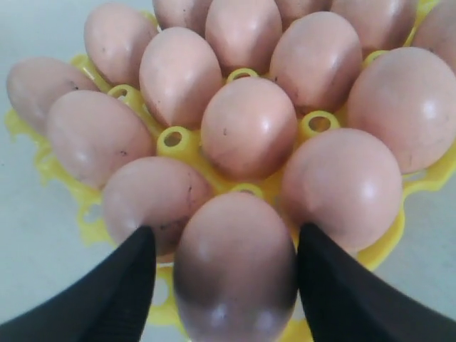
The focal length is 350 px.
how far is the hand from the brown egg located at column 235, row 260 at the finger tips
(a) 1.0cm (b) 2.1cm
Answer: b
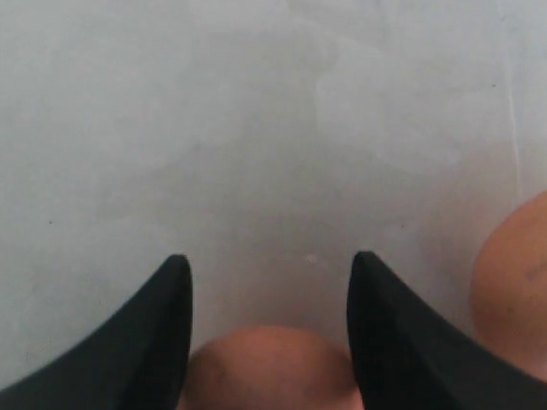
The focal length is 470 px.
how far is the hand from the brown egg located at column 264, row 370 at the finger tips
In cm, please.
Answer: 2.4cm
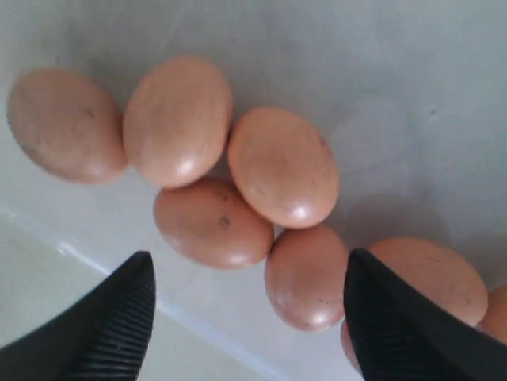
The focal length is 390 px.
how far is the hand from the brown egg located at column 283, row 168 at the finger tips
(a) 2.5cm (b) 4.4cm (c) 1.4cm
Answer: b
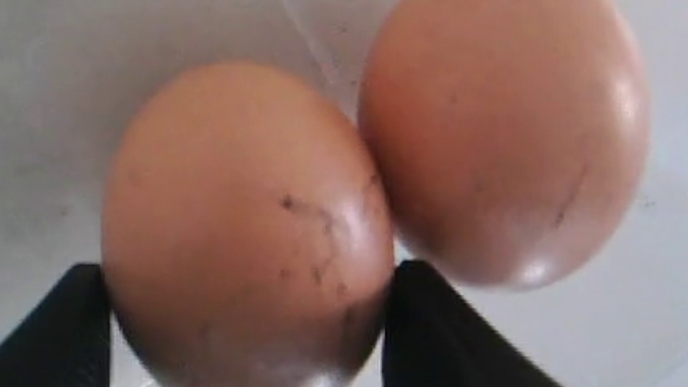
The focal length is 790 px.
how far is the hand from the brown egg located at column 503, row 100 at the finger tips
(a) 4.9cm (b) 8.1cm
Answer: a
